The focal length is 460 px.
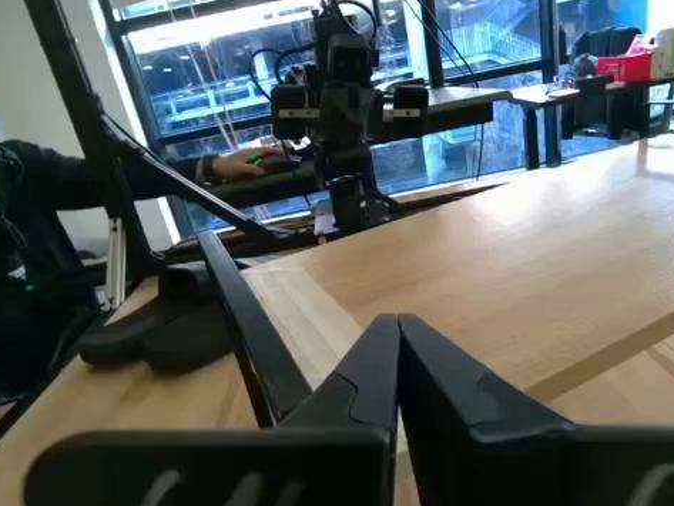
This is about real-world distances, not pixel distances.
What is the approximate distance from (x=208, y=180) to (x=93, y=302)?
17.82 inches

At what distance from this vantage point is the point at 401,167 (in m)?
3.130

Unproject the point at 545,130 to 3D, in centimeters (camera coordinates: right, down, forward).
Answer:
(146.3, -86.1, 317.5)

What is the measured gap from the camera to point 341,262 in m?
0.290

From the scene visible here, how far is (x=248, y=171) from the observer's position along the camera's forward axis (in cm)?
113.0

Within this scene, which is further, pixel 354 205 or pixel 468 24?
pixel 468 24

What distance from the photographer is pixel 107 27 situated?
3.210m

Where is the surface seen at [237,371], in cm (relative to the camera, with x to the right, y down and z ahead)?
(-10.1, 12.0, 47.3)

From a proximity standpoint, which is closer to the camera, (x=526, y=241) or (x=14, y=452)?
(x=526, y=241)

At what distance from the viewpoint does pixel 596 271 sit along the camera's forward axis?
0.219 metres

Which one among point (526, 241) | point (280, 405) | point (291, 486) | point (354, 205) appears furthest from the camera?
point (354, 205)

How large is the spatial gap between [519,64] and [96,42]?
296.4cm

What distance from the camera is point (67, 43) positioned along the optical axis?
68.5 centimetres

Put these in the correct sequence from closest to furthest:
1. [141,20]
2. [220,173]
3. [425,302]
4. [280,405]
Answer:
[280,405] < [425,302] < [220,173] < [141,20]

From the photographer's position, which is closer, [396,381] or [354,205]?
[396,381]

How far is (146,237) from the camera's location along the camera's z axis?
0.812 m

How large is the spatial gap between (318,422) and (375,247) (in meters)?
0.247

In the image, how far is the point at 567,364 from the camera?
162 millimetres

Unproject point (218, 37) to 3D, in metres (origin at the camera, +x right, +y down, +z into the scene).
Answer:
(-0.830, -1.518, 3.283)

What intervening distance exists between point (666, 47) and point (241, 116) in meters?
2.837

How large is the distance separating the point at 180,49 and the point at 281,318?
356.5cm

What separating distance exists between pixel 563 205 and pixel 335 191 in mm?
486

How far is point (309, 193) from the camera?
1123 millimetres
